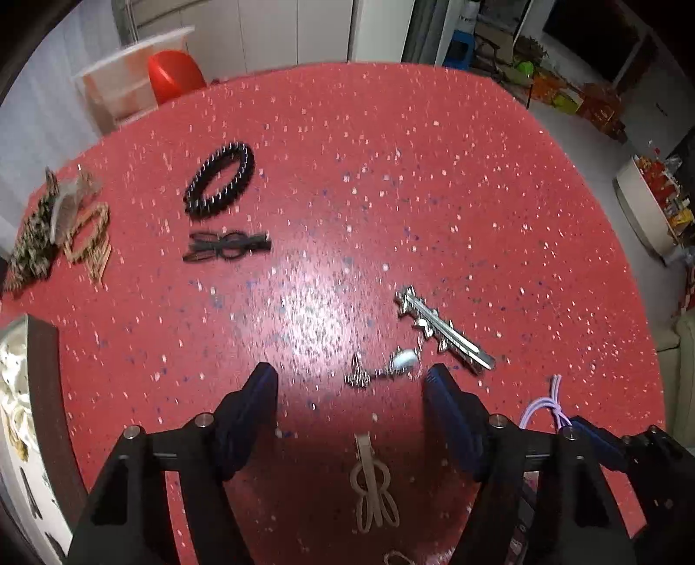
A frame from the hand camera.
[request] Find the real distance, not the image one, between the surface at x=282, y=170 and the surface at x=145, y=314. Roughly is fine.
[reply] 13 centimetres
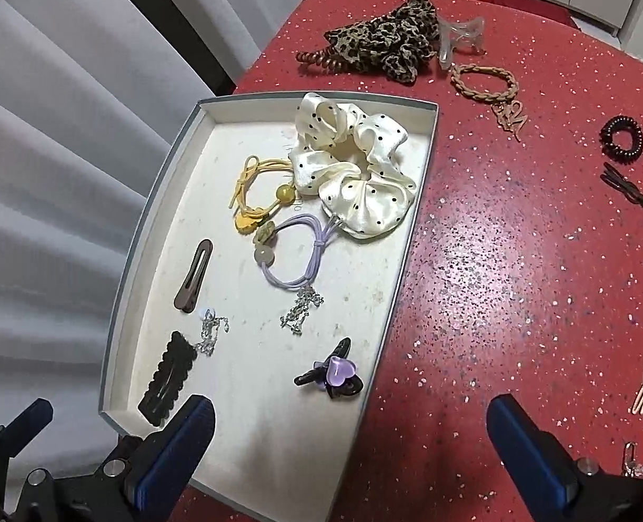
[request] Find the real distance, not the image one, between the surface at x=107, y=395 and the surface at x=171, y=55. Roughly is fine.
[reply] 42 centimetres
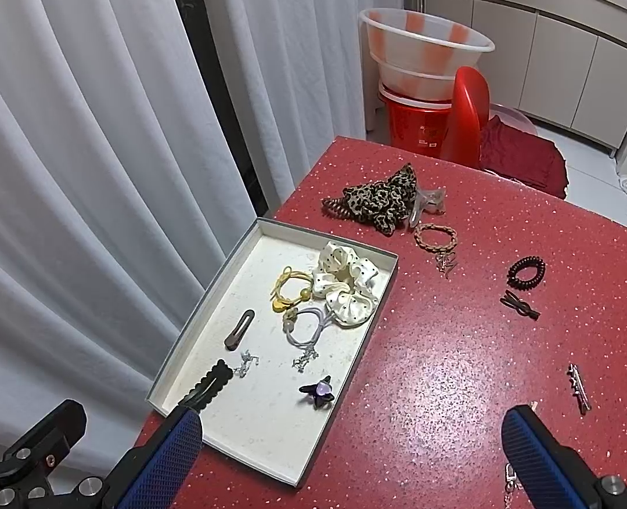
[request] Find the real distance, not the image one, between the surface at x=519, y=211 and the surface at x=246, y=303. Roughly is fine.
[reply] 42 centimetres
